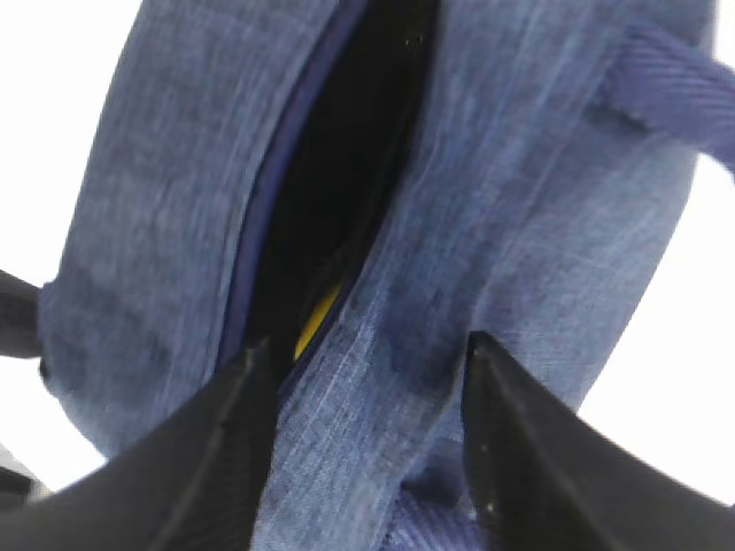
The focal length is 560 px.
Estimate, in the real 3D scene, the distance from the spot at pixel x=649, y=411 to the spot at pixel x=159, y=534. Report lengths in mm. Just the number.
263
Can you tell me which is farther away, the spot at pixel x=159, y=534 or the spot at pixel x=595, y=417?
spot at pixel x=595, y=417
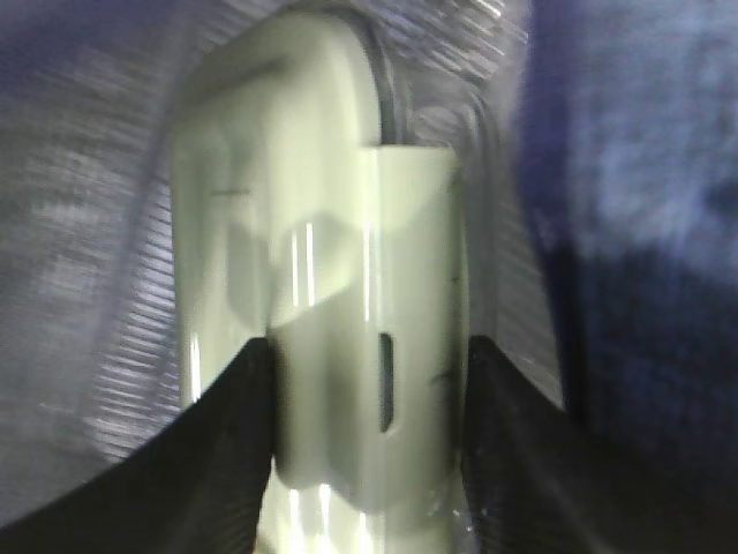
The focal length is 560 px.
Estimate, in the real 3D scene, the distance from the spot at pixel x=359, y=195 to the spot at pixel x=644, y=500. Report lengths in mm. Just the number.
58
